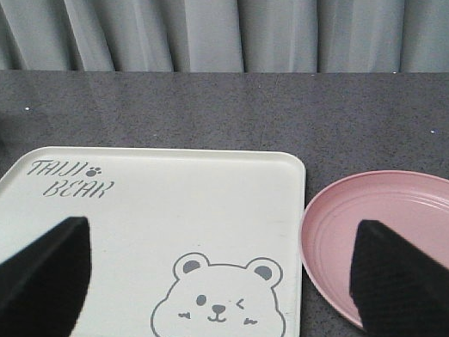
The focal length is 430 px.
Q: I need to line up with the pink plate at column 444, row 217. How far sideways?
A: 22.1 cm to the right
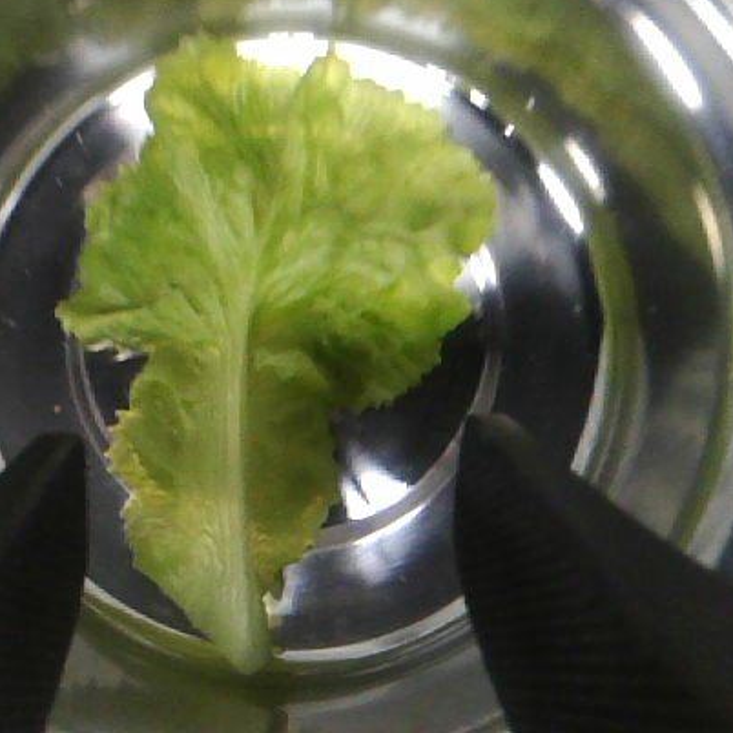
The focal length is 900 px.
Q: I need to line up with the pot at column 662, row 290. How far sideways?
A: 9.7 cm to the right
